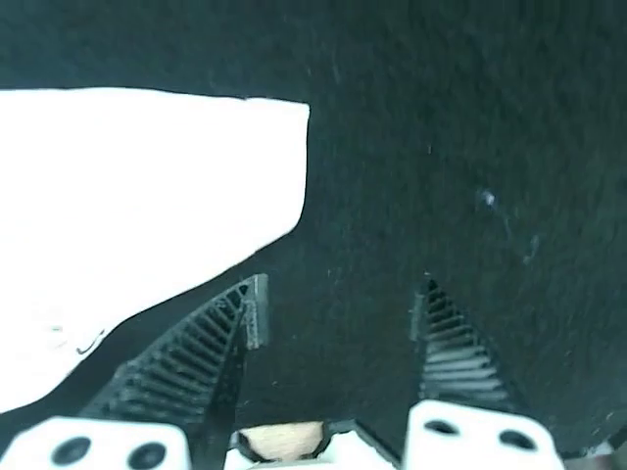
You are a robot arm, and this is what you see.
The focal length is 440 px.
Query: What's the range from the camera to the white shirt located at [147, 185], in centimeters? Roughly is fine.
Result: About 18 centimeters
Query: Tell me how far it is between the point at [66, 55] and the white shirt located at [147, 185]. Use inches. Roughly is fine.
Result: About 2 inches
